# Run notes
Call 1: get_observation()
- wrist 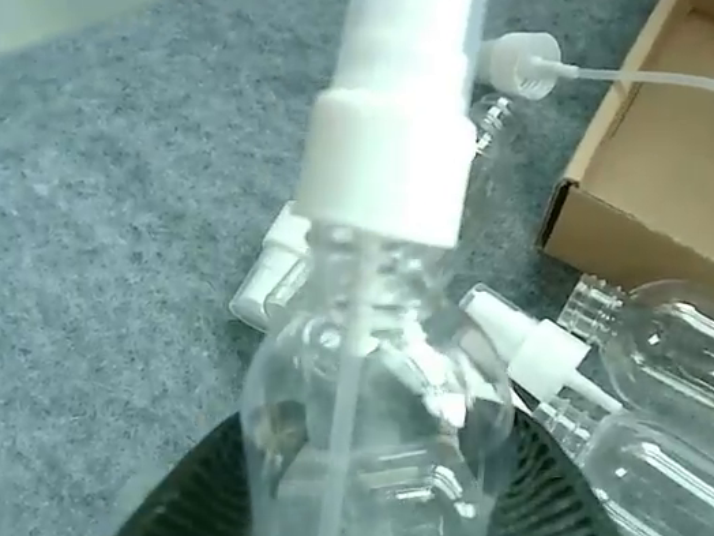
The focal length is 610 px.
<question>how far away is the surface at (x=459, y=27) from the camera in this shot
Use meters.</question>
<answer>0.074 m</answer>
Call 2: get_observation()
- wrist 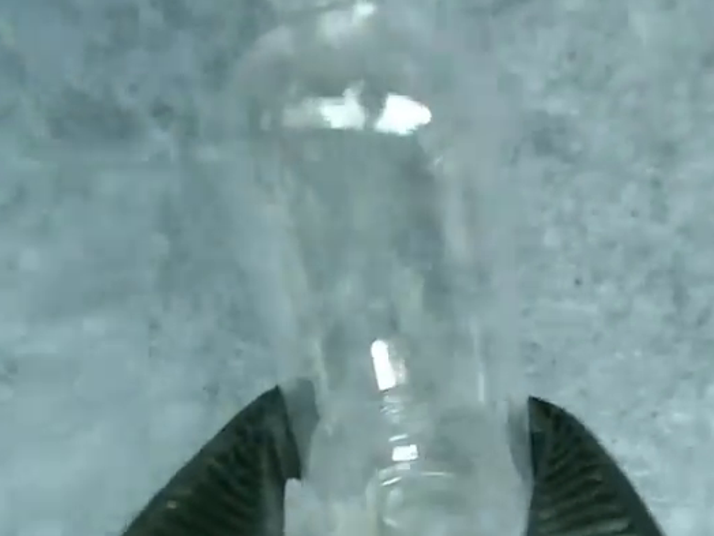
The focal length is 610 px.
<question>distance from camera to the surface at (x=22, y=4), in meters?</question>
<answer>0.106 m</answer>
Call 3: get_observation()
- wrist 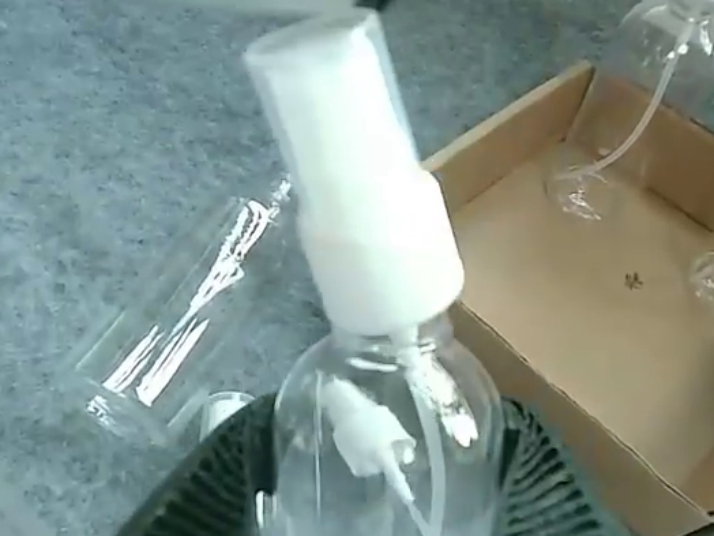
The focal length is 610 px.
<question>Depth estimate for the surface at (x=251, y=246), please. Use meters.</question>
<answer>0.257 m</answer>
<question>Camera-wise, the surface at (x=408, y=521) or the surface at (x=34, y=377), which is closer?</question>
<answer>The surface at (x=408, y=521)</answer>
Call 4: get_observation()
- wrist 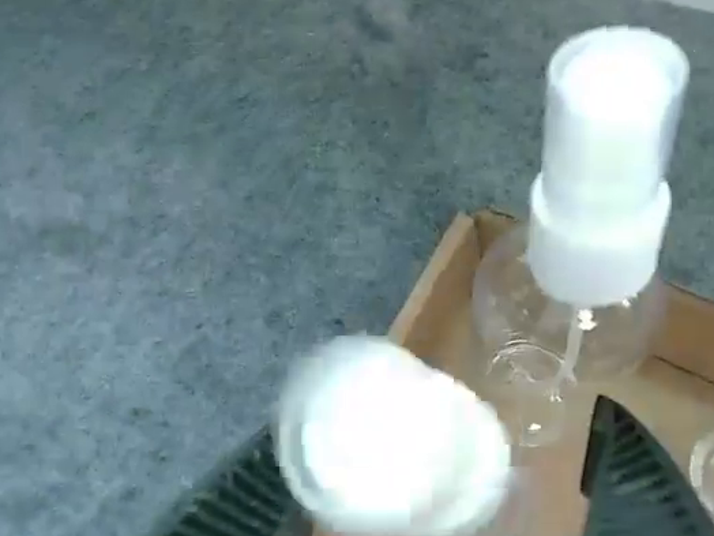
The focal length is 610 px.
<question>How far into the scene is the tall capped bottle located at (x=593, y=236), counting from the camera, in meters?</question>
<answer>0.096 m</answer>
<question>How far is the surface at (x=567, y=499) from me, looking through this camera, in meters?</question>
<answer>0.187 m</answer>
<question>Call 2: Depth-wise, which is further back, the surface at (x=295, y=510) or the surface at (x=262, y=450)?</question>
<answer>The surface at (x=295, y=510)</answer>
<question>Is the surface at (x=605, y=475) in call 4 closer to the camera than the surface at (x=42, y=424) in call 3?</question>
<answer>Yes</answer>
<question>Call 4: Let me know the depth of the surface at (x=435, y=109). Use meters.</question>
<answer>0.264 m</answer>
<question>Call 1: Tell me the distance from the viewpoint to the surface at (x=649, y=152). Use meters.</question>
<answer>0.233 m</answer>
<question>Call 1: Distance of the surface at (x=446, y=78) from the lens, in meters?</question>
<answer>0.073 m</answer>
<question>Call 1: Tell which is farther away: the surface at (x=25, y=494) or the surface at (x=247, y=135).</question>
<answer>The surface at (x=247, y=135)</answer>
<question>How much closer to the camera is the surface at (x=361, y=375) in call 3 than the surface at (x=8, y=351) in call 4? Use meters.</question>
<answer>0.133 m</answer>
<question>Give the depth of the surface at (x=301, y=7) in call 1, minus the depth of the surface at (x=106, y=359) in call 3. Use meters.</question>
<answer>0.059 m</answer>
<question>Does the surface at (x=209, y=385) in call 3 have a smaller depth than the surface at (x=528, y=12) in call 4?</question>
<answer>Yes</answer>
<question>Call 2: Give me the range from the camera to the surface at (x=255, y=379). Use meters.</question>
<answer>0.127 m</answer>
